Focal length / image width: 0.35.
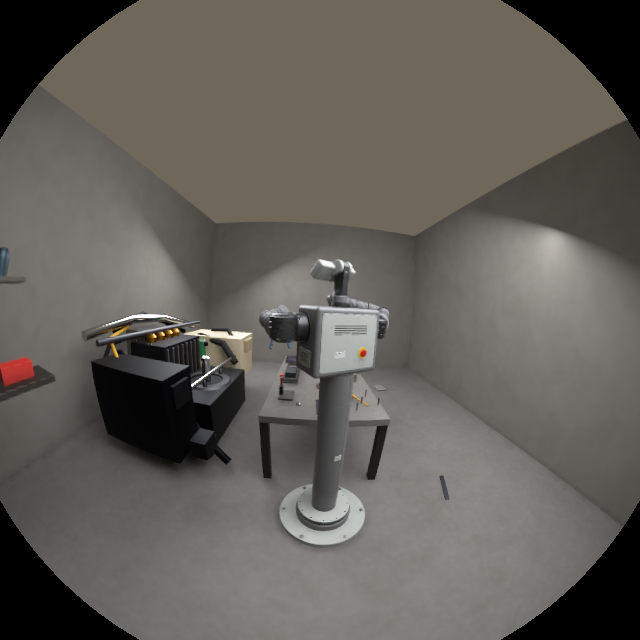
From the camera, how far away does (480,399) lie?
221.4 centimetres

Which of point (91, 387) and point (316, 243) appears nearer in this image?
point (91, 387)

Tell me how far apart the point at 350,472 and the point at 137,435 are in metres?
1.642

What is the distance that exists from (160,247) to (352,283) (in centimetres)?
360.7

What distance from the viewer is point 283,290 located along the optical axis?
4.465 meters

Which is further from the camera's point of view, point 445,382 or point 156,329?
point 445,382

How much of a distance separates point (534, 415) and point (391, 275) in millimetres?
3789

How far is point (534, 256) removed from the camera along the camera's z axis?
1.448 metres

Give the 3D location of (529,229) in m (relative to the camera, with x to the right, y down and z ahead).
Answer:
(2.230, -0.963, 1.456)

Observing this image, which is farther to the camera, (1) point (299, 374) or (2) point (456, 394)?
(2) point (456, 394)

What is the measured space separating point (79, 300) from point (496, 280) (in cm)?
458.6

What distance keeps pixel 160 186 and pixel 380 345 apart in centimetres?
498.4

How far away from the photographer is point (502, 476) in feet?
3.550

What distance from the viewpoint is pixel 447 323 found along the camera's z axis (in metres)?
3.223

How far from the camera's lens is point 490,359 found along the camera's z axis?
2.148m

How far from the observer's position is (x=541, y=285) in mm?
1388

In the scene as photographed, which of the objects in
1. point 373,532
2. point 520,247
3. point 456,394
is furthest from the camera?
point 456,394

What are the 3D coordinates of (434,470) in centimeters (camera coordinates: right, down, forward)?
(97.1, 127.6, 139.6)

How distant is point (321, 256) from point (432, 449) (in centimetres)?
389.9

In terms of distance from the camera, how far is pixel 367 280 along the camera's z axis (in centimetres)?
451.5

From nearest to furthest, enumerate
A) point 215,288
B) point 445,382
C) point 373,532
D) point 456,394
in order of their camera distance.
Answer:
point 373,532, point 456,394, point 445,382, point 215,288

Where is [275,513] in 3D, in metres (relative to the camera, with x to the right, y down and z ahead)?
(-0.283, 1.229, 1.007)

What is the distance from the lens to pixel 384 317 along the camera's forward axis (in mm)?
1116
